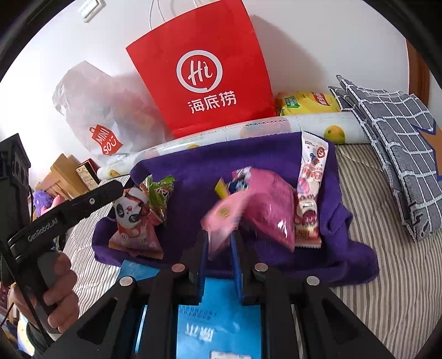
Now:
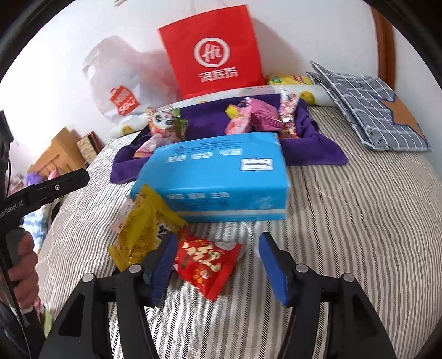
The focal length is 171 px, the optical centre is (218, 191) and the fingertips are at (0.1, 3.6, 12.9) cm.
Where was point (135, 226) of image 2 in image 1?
out of view
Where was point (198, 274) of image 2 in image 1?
out of view
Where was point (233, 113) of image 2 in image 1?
[223, 193]
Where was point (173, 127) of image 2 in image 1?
[145, 214]
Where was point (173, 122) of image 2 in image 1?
[140, 214]
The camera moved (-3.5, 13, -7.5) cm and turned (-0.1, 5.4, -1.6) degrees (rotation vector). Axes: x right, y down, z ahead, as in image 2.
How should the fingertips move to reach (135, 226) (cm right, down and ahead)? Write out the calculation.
Match in image 1: out of view, so can't triangulate
Estimated depth ≈ 12.9 cm
Right of the camera ≈ -6.9 cm
Down from the camera ≈ 2.9 cm
Offset = (right, down, depth) - fingertips = (-6.9, 2.9, 12.9) - (0.1, 3.6, 12.9) = (-7.0, -0.7, 0.0) cm
Between the fingers? no
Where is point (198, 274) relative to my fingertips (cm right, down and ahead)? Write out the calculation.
Match in image 1: out of view, so can't triangulate
Estimated depth ≈ 12.7 cm
Right of the camera ≈ -1.6 cm
Down from the camera ≈ 6.7 cm
Offset = (right, down, depth) - fingertips = (-1.6, 6.7, 12.7) - (0.1, 3.6, 12.9) = (-1.7, 3.1, -0.2) cm
Between the fingers? no
